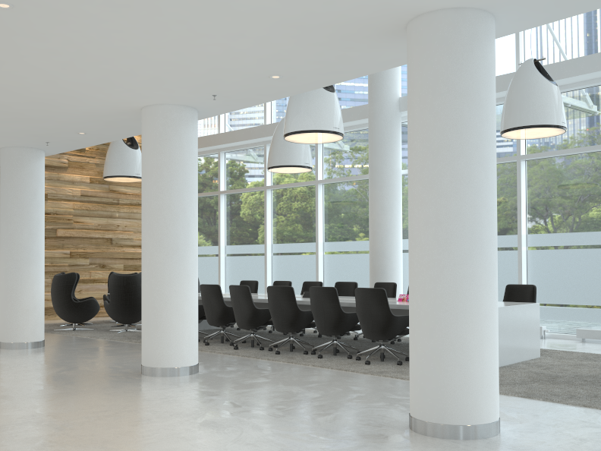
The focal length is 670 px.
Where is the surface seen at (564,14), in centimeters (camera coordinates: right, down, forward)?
(195, -156, 512)

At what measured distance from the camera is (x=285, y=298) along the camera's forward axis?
9364 millimetres

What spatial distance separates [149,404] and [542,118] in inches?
250

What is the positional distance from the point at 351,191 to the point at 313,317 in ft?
19.0

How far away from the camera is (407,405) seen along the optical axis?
5.97 m

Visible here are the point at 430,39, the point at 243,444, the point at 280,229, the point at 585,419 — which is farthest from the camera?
the point at 280,229

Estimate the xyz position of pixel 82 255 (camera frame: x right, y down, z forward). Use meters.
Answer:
(-5.37, 0.74, 16.39)

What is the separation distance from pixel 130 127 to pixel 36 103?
1.51m

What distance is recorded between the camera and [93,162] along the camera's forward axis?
661 inches

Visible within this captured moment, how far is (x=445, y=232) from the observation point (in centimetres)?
488

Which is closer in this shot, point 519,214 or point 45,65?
point 45,65

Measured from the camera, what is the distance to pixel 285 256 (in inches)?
632

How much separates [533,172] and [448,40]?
25.5ft

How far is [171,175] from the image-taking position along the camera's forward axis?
7657mm

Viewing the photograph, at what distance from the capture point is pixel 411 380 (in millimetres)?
5071

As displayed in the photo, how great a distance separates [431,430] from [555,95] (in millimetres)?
6028

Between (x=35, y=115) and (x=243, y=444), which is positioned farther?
(x=35, y=115)

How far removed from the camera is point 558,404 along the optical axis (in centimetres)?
601

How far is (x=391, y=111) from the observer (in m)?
13.3

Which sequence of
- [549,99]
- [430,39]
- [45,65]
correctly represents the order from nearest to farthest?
1. [430,39]
2. [45,65]
3. [549,99]

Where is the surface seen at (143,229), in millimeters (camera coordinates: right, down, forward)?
(-1815, 49, 7747)

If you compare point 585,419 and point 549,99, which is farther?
point 549,99

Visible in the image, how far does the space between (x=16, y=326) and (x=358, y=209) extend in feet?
24.7
